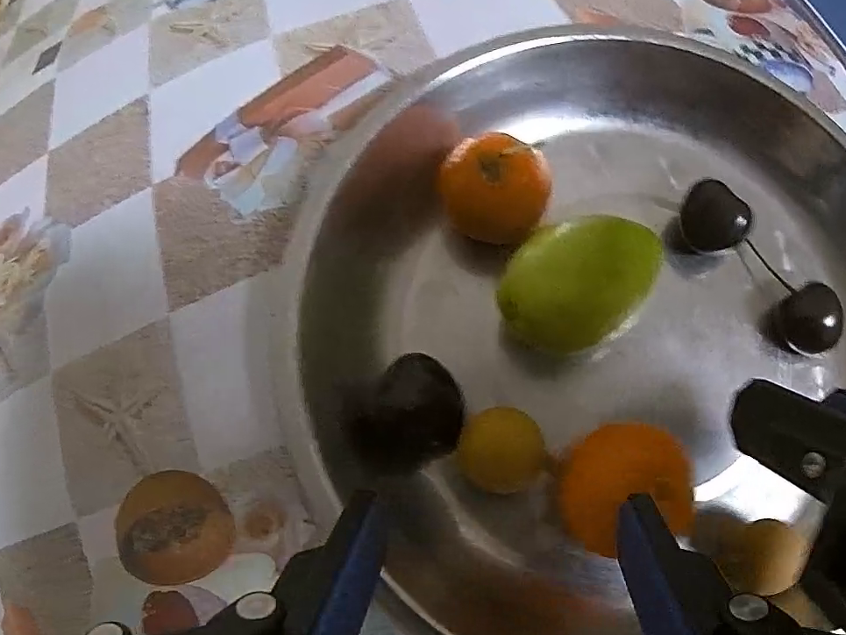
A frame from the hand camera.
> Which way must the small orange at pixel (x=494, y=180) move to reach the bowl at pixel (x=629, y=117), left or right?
right
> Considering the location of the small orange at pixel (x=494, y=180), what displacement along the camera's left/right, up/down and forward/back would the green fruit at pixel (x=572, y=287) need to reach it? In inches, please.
0.9 in left / 1.4 in up / 0.4 in forward
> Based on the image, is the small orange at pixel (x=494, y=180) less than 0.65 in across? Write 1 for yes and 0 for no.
0
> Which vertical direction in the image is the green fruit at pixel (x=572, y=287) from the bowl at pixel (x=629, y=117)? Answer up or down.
down
